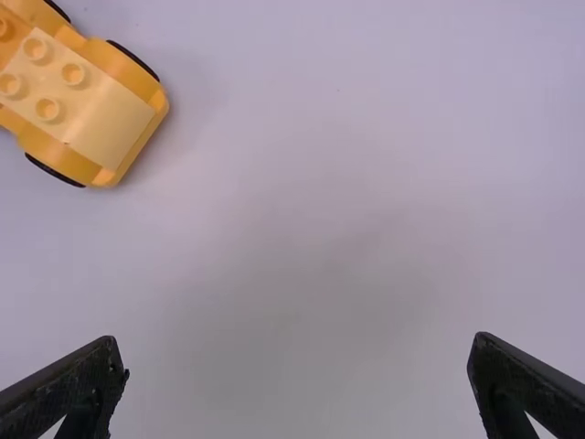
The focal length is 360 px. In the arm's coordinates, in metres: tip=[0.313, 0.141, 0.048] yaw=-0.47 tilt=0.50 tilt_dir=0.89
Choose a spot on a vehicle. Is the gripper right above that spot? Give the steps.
Vehicle: at (87, 101)
Going straight down, the gripper lands at: (278, 299)
Gap right in the image ≈ -0.074 m
Gap up in the image ≈ 0.085 m
Image right, in the arm's axes = (cos(yaw), sin(yaw)) = (cos(-0.47), sin(-0.47)) = (0.892, -0.453)
Image up, in the arm's axes = (-sin(yaw), cos(yaw)) = (0.453, 0.892)
Move = gap right · image right + gap up · image up = -0.074 · (0.892, -0.453) + 0.085 · (0.453, 0.892) = (-0.028, 0.109) m
Target = tip + move = (0.313, 0.141) + (-0.028, 0.109) = (0.285, 0.250) m
Distance to move = √((-0.028)² + 0.109²) = 0.113 m
Lined up (within 0.02 m)? 0.113 ≥ 0.02, so no
